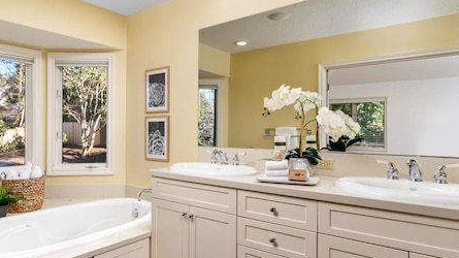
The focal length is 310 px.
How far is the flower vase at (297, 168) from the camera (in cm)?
173.0
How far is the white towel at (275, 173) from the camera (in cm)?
179.1
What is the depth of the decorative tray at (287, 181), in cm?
175.9
